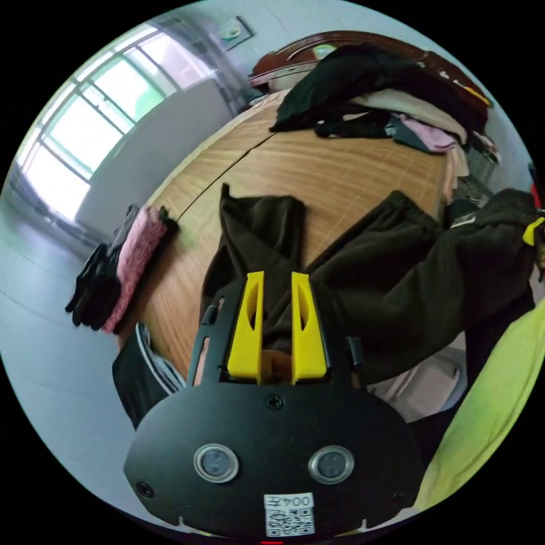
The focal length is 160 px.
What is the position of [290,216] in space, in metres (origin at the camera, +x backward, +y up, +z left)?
(-0.389, 0.155, -0.045)

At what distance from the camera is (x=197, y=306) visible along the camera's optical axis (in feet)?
1.413

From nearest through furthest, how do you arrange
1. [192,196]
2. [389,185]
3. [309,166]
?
[389,185], [309,166], [192,196]

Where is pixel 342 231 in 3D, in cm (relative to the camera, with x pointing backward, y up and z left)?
(-34.9, 10.8, -16.4)

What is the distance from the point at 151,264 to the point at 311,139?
898mm

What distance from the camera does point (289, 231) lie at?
1.242 feet

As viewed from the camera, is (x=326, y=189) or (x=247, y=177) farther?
(x=247, y=177)

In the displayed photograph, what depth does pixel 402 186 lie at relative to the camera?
1.053 feet

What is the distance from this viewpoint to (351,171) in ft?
1.311

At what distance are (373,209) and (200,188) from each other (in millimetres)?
763

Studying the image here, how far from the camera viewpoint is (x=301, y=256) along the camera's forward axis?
0.364m

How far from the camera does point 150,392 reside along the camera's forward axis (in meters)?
0.311

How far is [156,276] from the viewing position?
0.576 metres

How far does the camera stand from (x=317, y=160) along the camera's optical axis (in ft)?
1.529

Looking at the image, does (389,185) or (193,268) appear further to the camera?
(193,268)

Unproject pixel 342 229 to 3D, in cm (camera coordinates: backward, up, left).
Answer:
(-35.1, 11.3, -16.4)

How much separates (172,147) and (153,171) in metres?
0.385

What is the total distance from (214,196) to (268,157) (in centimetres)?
28.4

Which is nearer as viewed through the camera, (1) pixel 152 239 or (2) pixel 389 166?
(2) pixel 389 166

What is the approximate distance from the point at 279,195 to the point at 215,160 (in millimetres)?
653

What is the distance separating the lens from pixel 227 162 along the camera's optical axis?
2.293ft

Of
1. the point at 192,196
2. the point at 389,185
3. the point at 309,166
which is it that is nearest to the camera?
the point at 389,185

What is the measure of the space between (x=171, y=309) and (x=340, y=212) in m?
0.596
